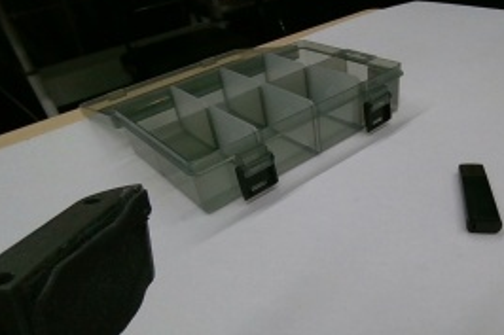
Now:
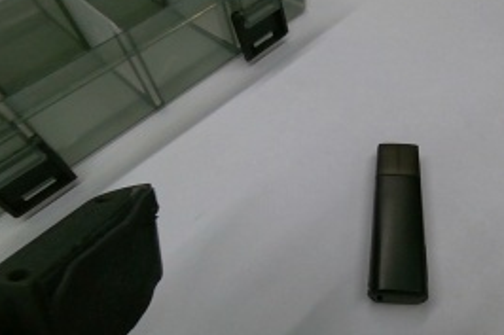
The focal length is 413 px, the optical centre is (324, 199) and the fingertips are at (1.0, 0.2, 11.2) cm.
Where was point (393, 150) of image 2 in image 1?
[468, 167]
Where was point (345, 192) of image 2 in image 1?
[442, 189]
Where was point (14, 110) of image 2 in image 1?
[261, 137]
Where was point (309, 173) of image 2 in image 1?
[418, 182]
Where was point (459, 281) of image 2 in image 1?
out of view
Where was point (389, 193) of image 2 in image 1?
[470, 183]
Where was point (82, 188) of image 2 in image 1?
[279, 189]
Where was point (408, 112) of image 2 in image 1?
[472, 154]
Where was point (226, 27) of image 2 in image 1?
[357, 113]
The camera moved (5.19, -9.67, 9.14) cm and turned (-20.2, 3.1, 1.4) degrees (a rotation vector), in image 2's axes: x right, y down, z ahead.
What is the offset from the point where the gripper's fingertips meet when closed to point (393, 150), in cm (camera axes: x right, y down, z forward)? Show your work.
In image 1: (468, 167)
Lens distortion: small
Corrected for the turn = (468, 167) rotated by (20.2, -3.1, -1.4) degrees = (453, 8)
Disparity in y = 8 − 150 = -142 px
Pixels from centre = 8 − 199 = -191 px
Depth = (focal length × move down − pixels from centre × move ahead) / disparity = (413 × (-9.67) − (-191) × 9.14) / (-142) = (-3993.71 − (-1745.74)) / (-142) = -2247.97 / (-142) = 15.8 cm
Right of the camera = (x − centre x) × depth / focal length = (393 − 324) × 15.8 / 413 = 2.6 cm
Down from the camera = (y − centre y) × depth / focal length = (150 − 199) × 15.8 / 413 = -1.9 cm
Offset = (right, down, depth) − fingertips = (2.6, -1.9, 15.8) − (1.0, 0.2, 11.2) = (1.6, -2.1, 4.6) cm
If I closed now, would that point be between the fingertips? no
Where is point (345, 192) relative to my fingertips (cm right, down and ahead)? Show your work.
In image 1: (442, 189)
Lens distortion: small
Corrected for the turn = (442, 189) rotated by (20.2, -3.1, -1.4) degrees = (424, 34)
Disparity in y = 34 − 192 = -158 px
Pixels from centre = 34 − 199 = -165 px
Depth = (focal length × move down − pixels from centre × move ahead) / disparity = (413 × (-9.67) − (-165) × 9.14) / (-158) = (-3993.71 − (-1508.1)) / (-158) = -2485.61 / (-158) = 15.7 cm
Right of the camera = (x − centre x) × depth / focal length = (345 − 324) × 15.7 / 413 = 0.8 cm
Down from the camera = (y − centre y) × depth / focal length = (192 − 199) × 15.7 / 413 = -0.3 cm
Offset = (right, down, depth) − fingertips = (0.8, -0.3, 15.7) − (1.0, 0.2, 11.2) = (-0.2, -0.5, 4.5) cm
If I closed now, would that point be between the fingertips? no
